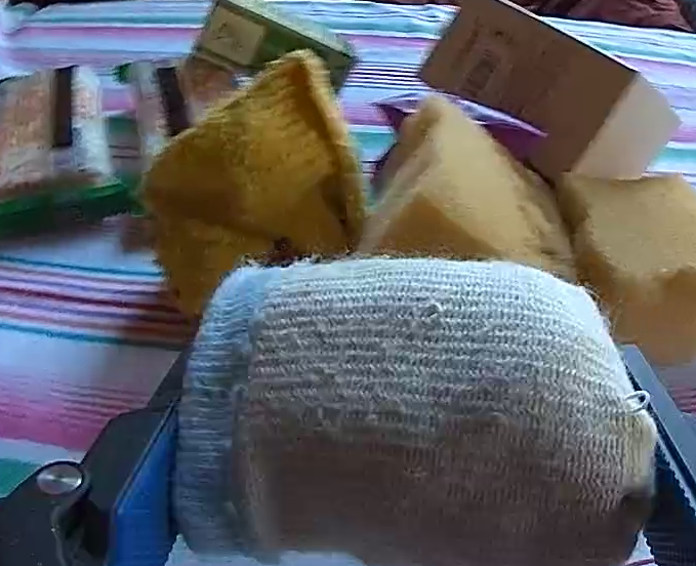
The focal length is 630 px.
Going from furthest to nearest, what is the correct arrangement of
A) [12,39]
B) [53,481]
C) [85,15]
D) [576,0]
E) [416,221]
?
1. [576,0]
2. [85,15]
3. [12,39]
4. [416,221]
5. [53,481]

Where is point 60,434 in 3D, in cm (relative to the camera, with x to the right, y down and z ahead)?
(-7.5, 4.2, 15.1)

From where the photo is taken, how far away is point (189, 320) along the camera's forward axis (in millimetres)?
187

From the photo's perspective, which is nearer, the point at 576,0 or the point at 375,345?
the point at 375,345

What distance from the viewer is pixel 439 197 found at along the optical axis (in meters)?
0.148

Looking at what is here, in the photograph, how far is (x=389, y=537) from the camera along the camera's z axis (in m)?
0.087

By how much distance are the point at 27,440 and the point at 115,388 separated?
0.030 meters

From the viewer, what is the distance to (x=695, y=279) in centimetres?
16.4

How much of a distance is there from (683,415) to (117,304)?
0.528 feet

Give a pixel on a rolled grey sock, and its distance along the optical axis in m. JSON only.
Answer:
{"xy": [422, 409], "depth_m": 0.086}

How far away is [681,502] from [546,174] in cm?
15.4

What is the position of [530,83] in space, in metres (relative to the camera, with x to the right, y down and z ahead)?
(0.069, -0.075, 0.223)

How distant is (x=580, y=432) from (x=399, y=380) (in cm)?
2.6

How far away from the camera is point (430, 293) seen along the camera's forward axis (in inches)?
3.77

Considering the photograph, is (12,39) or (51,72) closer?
(51,72)

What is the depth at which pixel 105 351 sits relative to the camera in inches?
6.87

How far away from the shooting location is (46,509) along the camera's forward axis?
7.6 cm

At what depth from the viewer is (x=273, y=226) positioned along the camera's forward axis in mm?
163
